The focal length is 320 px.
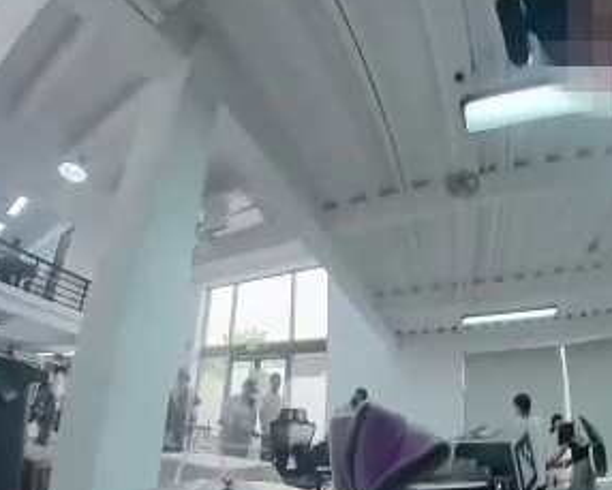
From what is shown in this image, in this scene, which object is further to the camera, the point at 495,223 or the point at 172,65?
the point at 495,223

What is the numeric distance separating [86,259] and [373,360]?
17.802ft

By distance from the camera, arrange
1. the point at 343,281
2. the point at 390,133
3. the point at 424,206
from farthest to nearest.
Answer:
the point at 343,281 → the point at 424,206 → the point at 390,133

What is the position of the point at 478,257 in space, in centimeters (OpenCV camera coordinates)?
(170.3, 7.7, 317.6)

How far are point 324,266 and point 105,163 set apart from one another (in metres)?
3.363

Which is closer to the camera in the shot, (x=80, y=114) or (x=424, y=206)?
(x=424, y=206)

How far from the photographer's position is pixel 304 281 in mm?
5519

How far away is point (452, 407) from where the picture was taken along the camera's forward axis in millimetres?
4183

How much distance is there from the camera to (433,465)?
17.6 cm

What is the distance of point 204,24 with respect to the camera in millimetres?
1387

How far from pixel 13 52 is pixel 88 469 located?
3949 mm

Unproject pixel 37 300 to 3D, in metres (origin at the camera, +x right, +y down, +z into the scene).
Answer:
(-4.450, 0.754, 4.184)

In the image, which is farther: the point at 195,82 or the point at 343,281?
the point at 343,281

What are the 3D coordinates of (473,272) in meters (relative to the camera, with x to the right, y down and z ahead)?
(1.817, 0.244, 3.459)

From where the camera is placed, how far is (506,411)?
4.024 meters

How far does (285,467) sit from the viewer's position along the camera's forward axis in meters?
2.706

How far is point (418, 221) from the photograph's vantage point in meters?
2.717

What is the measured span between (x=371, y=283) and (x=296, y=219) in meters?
1.745

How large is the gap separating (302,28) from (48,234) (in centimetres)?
592.5

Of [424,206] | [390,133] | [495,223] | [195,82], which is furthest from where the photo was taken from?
[495,223]

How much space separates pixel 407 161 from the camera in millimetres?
2187

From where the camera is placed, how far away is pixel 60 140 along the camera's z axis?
3.473 meters

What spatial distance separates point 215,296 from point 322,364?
2258 mm
